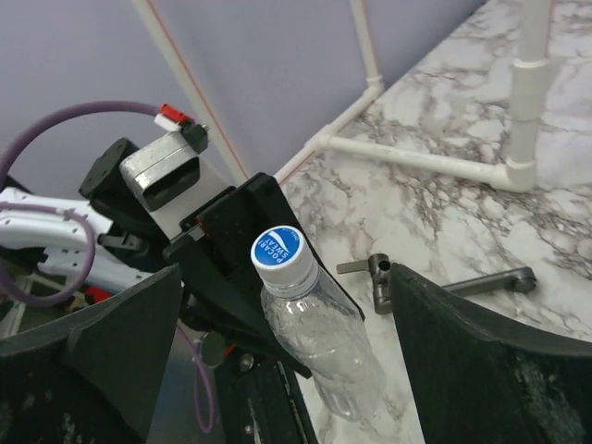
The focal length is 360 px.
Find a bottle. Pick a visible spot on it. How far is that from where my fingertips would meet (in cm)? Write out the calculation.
Where the fingertips would meet: at (284, 272), depth ≈ 14.9 cm
Bottle: at (315, 321), depth ≈ 19.9 cm
Forward = object depth − fingertip depth = 19.9 − 14.9 = 5.0 cm
Right of the fingertips ≈ 1.5 cm
Down from the fingertips ≈ 3.4 cm
Distance = √(forward² + right² + down²) = √(5.0² + 1.5² + 3.4²) = 6.2 cm
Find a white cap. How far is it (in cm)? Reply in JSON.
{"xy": [282, 258], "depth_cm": 17.9}
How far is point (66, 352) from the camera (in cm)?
7.4
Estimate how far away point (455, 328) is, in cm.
8.5
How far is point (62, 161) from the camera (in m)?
0.642
